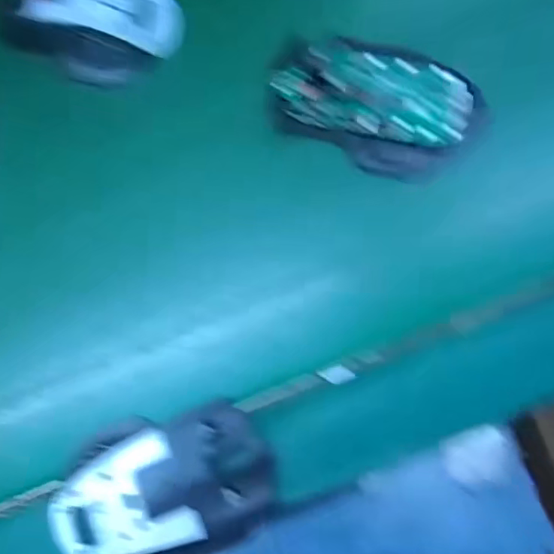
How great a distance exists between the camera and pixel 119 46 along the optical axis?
0.311m

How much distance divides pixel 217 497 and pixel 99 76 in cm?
26.6

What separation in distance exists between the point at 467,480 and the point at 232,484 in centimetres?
20.1

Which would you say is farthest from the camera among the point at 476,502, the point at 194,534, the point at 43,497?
the point at 476,502

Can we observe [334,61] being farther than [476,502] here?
No

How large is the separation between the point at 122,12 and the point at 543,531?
47.0 centimetres

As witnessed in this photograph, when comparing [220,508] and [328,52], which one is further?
[328,52]

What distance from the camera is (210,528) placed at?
236 mm

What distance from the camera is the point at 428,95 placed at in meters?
0.302

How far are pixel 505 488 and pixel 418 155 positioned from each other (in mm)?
248

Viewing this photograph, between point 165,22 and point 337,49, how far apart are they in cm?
10.7

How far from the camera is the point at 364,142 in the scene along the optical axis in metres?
0.303

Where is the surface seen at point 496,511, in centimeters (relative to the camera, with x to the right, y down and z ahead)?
(15.1, 16.5, 37.7)

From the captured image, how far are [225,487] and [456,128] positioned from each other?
0.227 m

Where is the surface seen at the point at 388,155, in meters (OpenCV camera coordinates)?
(0.061, -0.068, 0.305)

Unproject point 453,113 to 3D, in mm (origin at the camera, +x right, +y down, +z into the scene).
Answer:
(95, -89, 300)

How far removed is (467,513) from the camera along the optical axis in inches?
14.58

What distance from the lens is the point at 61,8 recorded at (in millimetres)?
289

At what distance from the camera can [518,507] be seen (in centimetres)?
39.3

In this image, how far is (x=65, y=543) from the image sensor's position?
0.819 ft

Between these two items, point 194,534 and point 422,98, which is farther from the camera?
point 422,98

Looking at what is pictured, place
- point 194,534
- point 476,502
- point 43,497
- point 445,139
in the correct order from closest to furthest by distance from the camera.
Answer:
point 194,534 → point 43,497 → point 445,139 → point 476,502

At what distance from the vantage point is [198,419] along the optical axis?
0.832ft
